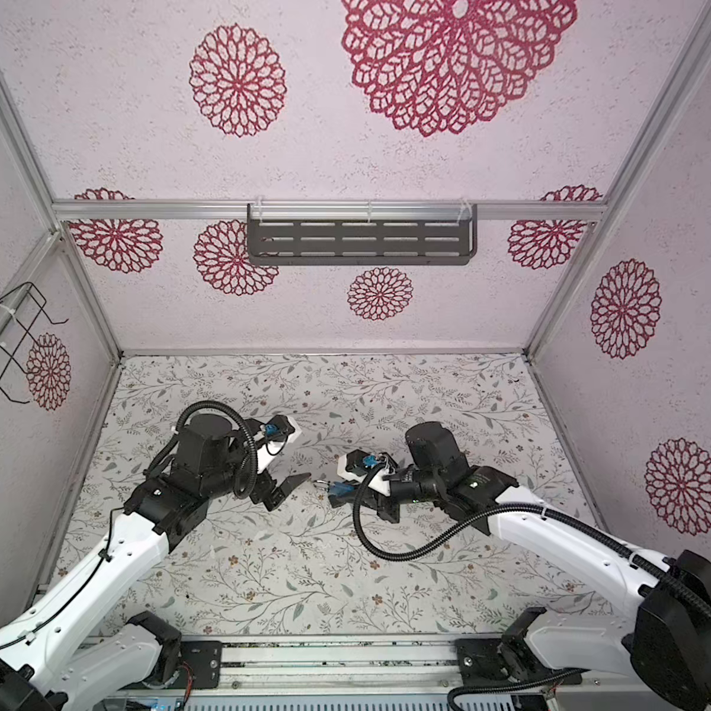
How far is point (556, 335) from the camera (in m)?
1.194
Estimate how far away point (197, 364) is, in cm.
121.5
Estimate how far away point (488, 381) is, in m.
1.176
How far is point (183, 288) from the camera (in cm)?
111.3
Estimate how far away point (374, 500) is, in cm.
70.4
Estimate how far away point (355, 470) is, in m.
0.651
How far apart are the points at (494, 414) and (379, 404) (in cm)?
28.9
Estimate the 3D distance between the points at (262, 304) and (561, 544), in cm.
87.2
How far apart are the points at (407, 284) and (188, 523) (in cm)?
83.6
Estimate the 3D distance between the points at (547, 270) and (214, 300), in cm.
83.9
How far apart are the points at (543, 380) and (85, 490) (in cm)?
121.5
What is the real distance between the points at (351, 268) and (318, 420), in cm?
38.3
